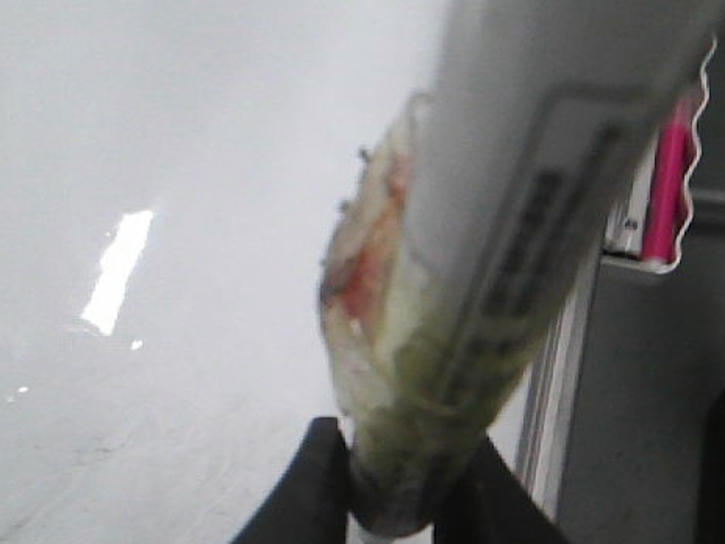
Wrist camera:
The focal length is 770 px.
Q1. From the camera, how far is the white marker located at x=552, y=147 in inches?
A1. 2.3 inches.

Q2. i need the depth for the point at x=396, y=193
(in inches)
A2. 3.5 inches.

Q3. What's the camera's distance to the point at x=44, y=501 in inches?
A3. 7.4 inches.

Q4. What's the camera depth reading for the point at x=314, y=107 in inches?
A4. 9.4 inches.

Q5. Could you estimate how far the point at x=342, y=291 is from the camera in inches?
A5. 3.8 inches.

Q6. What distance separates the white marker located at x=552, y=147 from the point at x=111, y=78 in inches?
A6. 6.8 inches.

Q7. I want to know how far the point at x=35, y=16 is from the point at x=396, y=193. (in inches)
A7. 5.8 inches.

